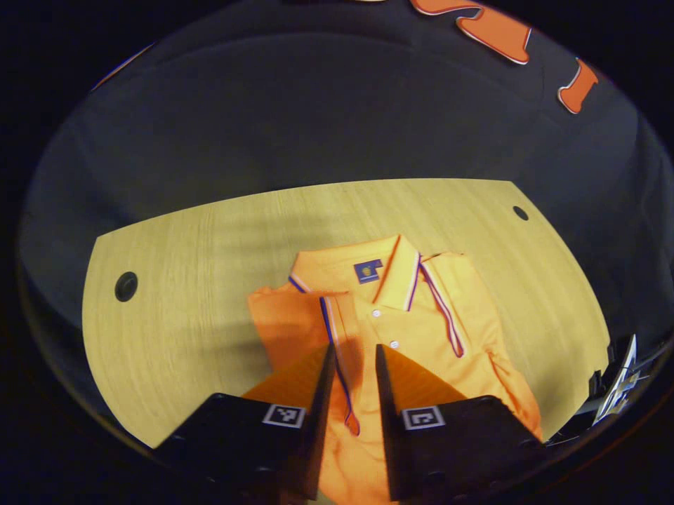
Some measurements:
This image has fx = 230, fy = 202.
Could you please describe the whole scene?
An orange collared shirt with striped trim lies on a light wooden table, with its sleeves folded inward. Two dark gripper fingers with orange parts and square black-and-white markers reach in from the bottom. Dark material surrounds the table, with some orange shapes visible at the top right.
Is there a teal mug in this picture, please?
No, there is no teal mug in view.
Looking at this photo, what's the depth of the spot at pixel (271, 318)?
Roughly 9.5 inches
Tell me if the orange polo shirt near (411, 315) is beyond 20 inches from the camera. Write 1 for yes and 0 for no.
0
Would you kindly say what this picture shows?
It shows a gripper over an orange collared shirt laid on a light wooden table.
